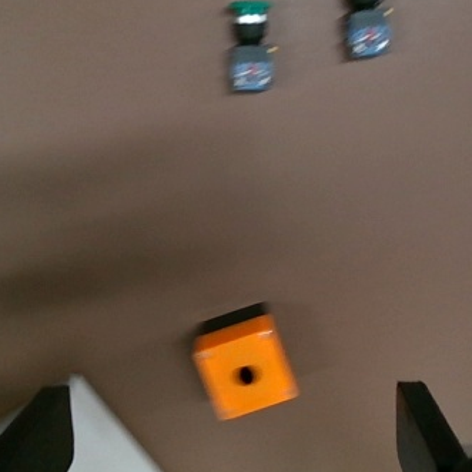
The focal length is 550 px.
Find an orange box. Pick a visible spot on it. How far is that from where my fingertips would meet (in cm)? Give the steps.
Where the fingertips would meet: at (235, 392), depth ≈ 16.4 cm
Orange box: at (244, 368), depth ≈ 53.3 cm
Forward = object depth − fingertip depth = 53.3 − 16.4 = 36.9 cm
Right of the fingertips ≈ -1.5 cm
Down from the fingertips ≈ 11.1 cm
Straight-line distance = √(forward² + right² + down²) = √(36.9² + (-1.5)² + 11.1²) = 38.6 cm
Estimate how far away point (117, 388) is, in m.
0.59
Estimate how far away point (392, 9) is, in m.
0.52
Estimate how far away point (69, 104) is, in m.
0.51
